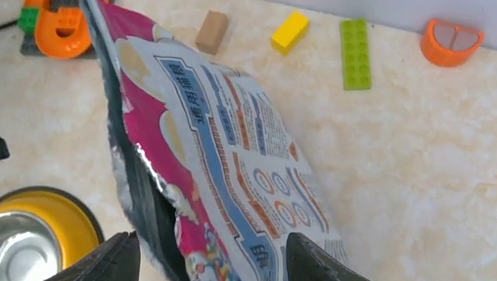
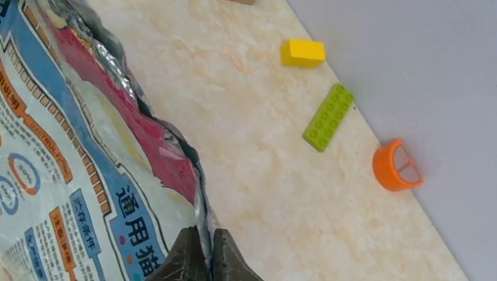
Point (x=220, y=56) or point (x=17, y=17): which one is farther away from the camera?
point (x=220, y=56)
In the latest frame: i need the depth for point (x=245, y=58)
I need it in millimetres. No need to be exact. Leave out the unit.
532
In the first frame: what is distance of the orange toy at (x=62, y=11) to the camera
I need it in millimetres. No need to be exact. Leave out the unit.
608
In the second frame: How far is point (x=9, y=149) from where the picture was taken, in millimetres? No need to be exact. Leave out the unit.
205
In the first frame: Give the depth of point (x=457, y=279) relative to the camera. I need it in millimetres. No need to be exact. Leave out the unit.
475
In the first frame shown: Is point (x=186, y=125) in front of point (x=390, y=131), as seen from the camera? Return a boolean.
true
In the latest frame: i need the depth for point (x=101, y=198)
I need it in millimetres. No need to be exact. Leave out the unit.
171
